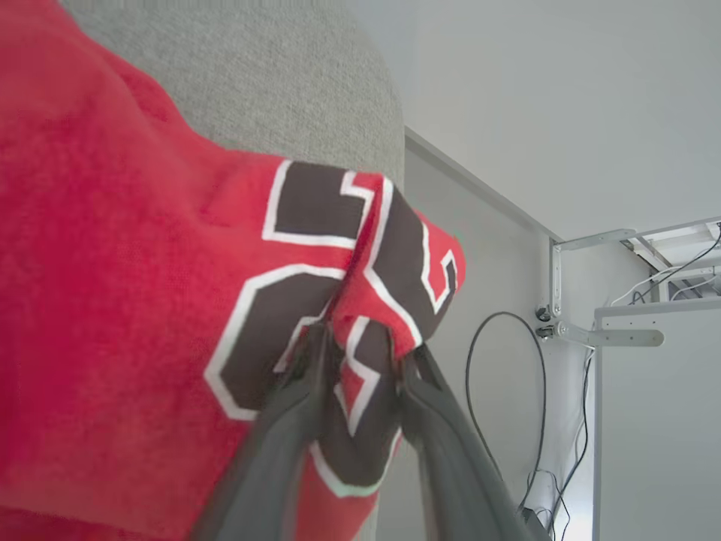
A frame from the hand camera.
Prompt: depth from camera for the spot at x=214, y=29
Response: Approximately 7.4 in

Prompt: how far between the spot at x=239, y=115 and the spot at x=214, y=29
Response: Approximately 1.8 in

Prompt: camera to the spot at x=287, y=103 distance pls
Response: Approximately 8.4 in

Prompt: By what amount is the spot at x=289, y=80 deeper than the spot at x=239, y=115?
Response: Approximately 1.3 in

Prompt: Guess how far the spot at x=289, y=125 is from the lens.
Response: Approximately 8.4 in

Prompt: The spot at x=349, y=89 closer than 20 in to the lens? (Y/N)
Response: Y

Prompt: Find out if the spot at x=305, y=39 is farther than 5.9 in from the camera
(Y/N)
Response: Y

